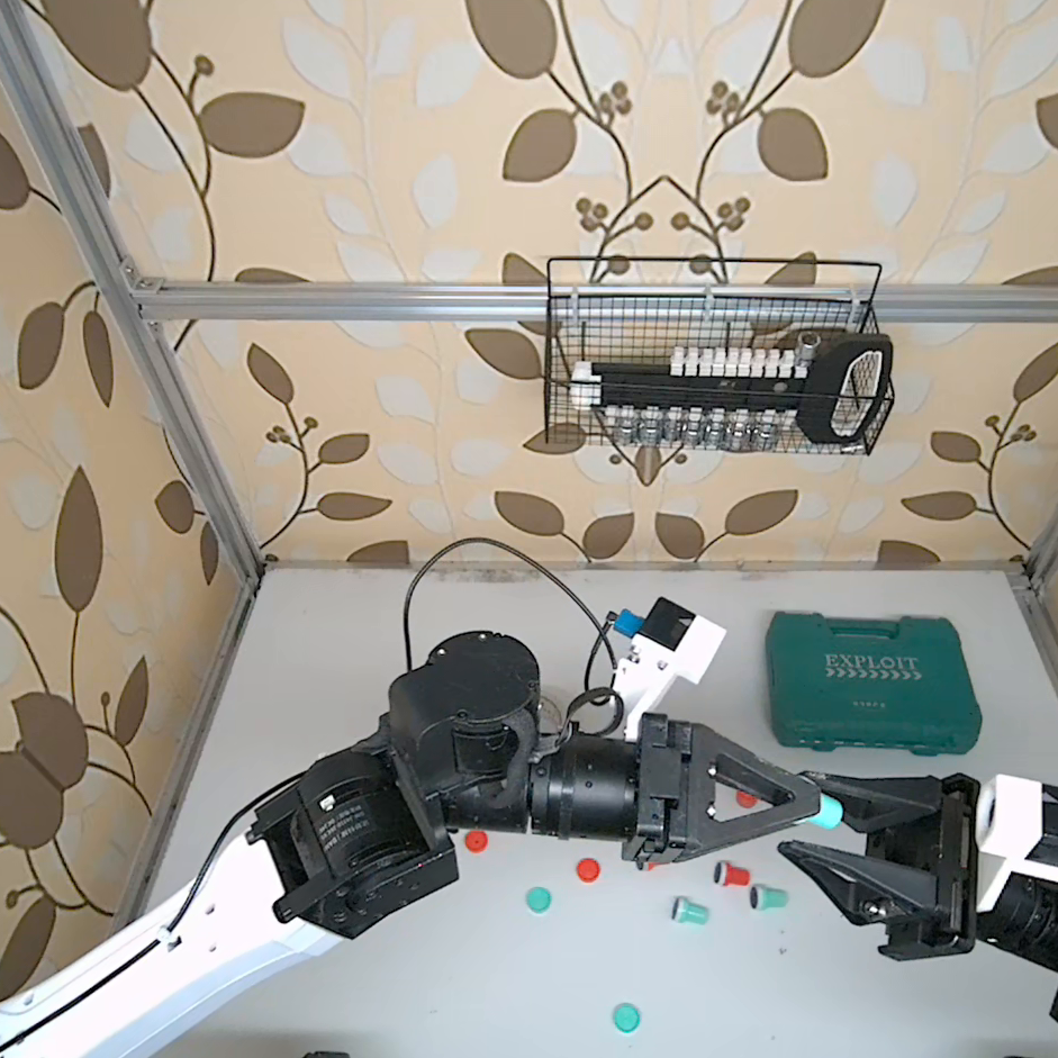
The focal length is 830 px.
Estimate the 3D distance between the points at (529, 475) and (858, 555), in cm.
50.8
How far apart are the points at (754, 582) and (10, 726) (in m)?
0.917
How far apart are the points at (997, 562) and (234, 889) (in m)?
1.190
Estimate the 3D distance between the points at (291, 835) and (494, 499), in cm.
80.9
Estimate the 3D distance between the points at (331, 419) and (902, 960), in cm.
92.6
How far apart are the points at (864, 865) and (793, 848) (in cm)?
3.8
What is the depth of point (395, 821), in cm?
41.6
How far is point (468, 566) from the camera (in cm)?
124.4
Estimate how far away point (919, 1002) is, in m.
0.852
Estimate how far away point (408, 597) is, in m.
0.455
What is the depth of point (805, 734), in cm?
99.6
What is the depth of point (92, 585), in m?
0.905
